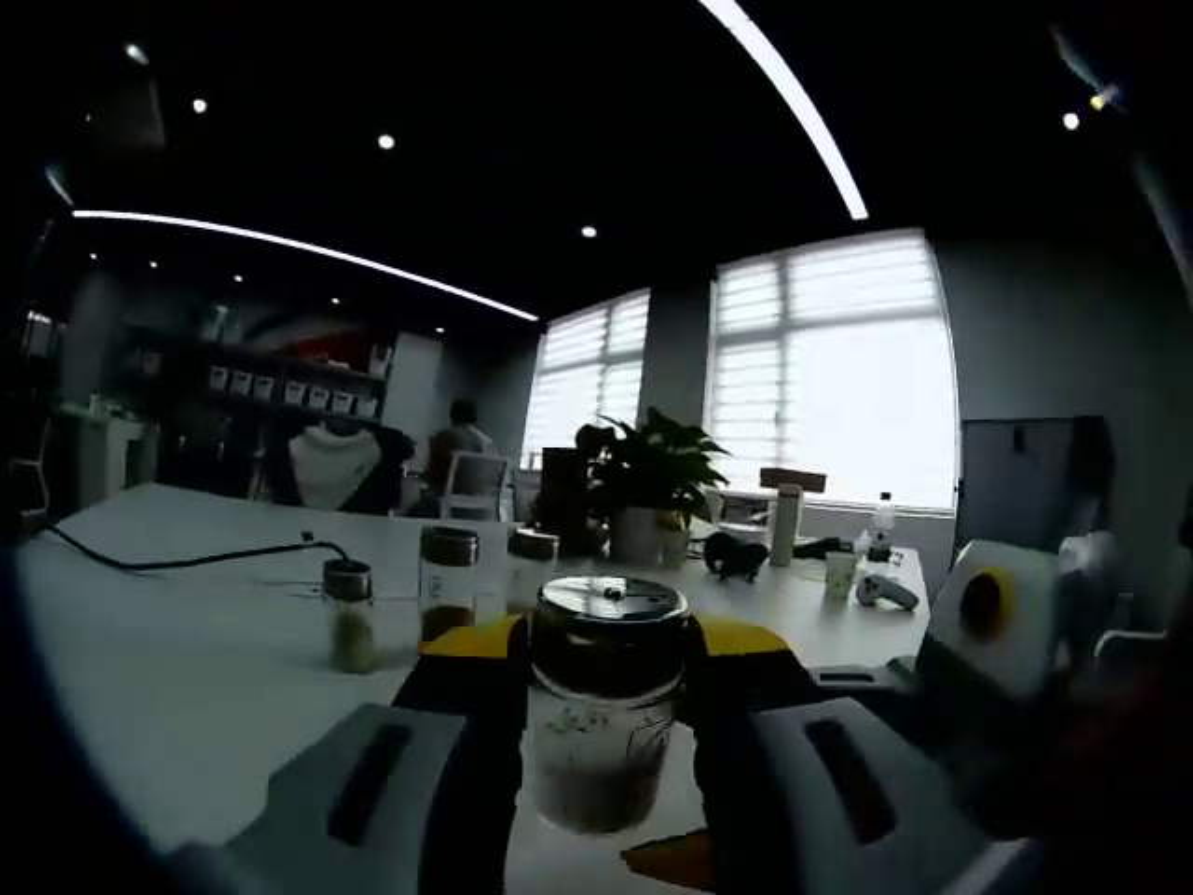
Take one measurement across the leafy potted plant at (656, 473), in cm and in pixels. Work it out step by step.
Physical size ≈ 33.0 cm
Endpoints: (651, 409), (662, 544)
Apparent size = √((662 − 651)² + (544 − 409)²) = 135 px
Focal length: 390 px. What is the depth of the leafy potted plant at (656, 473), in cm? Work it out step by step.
Depth = focal length × physical size / apparent size = 390 × 33.0 / 135 = 95.3 cm
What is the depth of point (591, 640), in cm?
8.7
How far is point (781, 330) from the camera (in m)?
2.364
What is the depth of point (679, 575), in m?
0.794
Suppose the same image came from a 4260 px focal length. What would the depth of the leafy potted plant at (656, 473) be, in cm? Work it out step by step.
Depth = focal length × physical size / apparent size = 4260 × 33.0 / 135 = 1041.3 cm
